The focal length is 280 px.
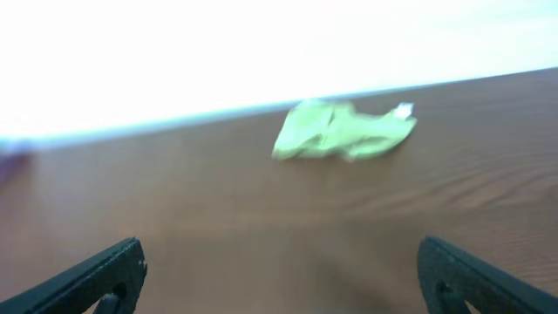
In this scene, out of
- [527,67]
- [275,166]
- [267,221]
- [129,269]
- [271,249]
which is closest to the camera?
[129,269]

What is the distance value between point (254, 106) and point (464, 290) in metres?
0.61

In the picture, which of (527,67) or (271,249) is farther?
(527,67)

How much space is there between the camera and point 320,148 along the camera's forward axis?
470mm

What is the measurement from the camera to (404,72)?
0.61 metres

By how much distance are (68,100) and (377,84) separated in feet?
2.34

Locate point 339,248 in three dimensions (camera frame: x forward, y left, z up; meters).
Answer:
(0.315, -0.070, -0.103)

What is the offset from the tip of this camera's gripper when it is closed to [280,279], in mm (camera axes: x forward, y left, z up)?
(201, -4, -95)

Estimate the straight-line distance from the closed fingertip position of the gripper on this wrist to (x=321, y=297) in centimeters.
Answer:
21.0

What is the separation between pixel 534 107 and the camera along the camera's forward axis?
471 millimetres

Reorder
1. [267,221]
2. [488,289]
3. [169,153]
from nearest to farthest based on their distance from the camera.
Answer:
[488,289]
[267,221]
[169,153]

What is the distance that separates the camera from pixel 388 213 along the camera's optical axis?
0.34 m

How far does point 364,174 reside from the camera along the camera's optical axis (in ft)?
1.34

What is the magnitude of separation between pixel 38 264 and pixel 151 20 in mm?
462

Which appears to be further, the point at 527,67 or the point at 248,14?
the point at 527,67

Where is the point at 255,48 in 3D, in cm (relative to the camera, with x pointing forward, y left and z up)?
(58.8, 4.5, 22.4)

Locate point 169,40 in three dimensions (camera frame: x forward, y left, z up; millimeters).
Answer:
(583, 221, 239)

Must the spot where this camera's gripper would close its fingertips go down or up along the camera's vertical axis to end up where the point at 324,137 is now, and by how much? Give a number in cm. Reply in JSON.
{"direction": "up", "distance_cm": 6.6}

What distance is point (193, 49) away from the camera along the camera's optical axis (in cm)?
59.2

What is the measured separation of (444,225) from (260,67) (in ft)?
1.50

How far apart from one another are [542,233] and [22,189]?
31.52 inches

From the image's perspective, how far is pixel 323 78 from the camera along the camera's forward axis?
2.032 feet

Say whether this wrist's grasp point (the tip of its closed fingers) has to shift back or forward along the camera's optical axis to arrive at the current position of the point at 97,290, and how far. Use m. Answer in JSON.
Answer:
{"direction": "back", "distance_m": 0.023}

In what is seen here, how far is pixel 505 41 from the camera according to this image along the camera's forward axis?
0.57 m

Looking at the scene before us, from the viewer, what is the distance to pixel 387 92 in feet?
2.01

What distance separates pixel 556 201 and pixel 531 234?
0.07 metres

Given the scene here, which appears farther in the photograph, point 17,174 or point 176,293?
point 17,174
